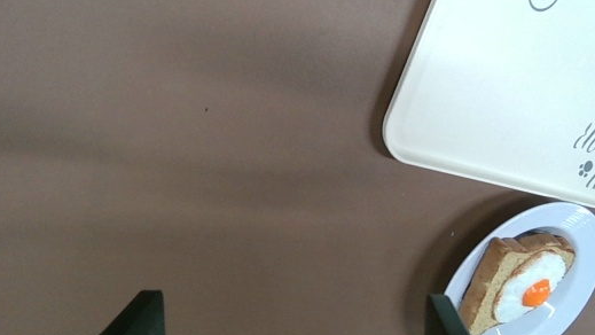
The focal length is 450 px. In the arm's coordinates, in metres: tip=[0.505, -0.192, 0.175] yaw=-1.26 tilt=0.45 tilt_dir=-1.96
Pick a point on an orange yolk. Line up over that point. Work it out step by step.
Orange yolk: pixel (538, 294)
Going straight down, the gripper lands at: (221, 153)
Error right in the picture ≈ 0.288 m
Error up in the picture ≈ -0.183 m
Picture right, in the arm's axes = (cos(yaw), sin(yaw)) = (cos(-1.26), sin(-1.26)) = (0.306, -0.952)
Picture up, in the arm's axes = (-sin(yaw), cos(yaw)) = (0.952, 0.306)
Move = error right × picture right + error up × picture up = 0.288 × (0.306, -0.952) + (-0.183) × (0.952, 0.306) = (-0.086, -0.330) m
Target = tip + move = (0.505, -0.192) + (-0.086, -0.330) = (0.419, -0.522) m
Distance to move = √((-0.086)² + (-0.330)²) = 0.341 m
Lined up before the move (within 0.02 m)? 0.341 ≥ 0.02, so no
